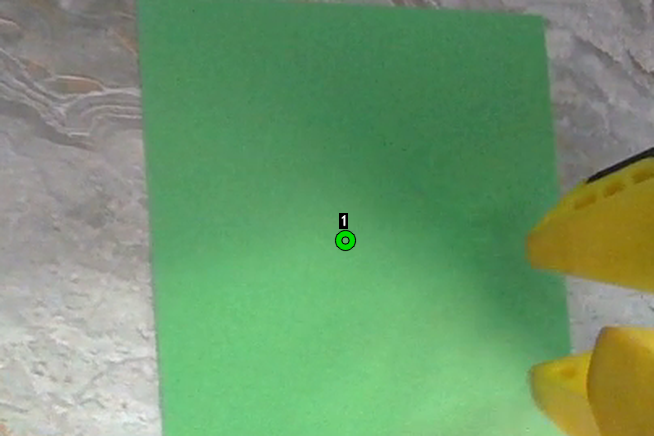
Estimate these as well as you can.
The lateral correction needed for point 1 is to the right.
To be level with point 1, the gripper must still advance 13 cm.
